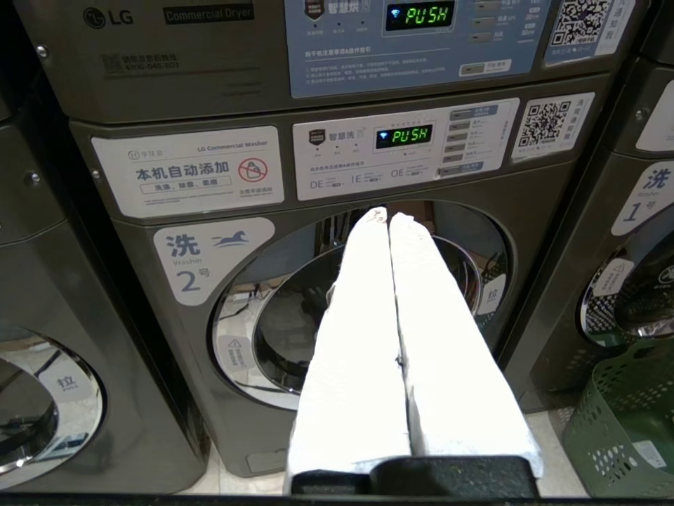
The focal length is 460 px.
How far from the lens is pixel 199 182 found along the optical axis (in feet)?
1.722

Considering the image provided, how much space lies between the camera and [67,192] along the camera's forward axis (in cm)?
56.2

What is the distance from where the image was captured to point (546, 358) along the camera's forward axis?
1.062 meters

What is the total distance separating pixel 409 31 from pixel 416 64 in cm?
3.5

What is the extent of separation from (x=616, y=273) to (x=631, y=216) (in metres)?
0.149

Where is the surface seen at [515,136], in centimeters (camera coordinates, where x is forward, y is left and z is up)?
(59.9, -23.3, 15.2)

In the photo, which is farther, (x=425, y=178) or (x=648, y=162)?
(x=648, y=162)

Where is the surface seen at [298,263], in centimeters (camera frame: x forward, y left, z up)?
(66.5, 5.6, -1.6)

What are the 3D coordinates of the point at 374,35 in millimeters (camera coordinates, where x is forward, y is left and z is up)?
(451, -36, 213)

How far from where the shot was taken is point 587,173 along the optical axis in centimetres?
73.0

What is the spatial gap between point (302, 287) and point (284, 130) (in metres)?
0.275

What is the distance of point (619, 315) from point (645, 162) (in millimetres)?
424

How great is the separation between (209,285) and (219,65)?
0.310 m

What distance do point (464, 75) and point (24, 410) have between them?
32.45 inches

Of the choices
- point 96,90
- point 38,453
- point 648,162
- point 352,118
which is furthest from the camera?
point 38,453

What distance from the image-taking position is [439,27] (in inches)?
18.23

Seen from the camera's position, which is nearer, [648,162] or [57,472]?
[648,162]

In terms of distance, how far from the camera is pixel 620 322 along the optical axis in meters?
0.988

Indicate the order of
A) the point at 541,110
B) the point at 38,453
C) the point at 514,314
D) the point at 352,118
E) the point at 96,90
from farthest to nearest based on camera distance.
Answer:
the point at 514,314 > the point at 38,453 > the point at 541,110 > the point at 352,118 > the point at 96,90

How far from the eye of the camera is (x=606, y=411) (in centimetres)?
98.1

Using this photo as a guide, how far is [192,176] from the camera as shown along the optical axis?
519mm

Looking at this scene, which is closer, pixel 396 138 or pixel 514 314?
pixel 396 138

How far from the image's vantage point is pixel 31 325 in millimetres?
629
